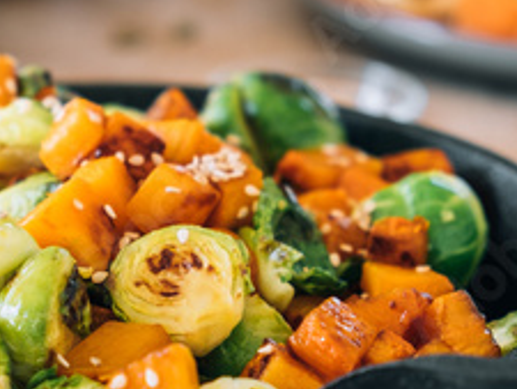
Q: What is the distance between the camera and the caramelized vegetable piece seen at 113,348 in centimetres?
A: 37.7 cm.
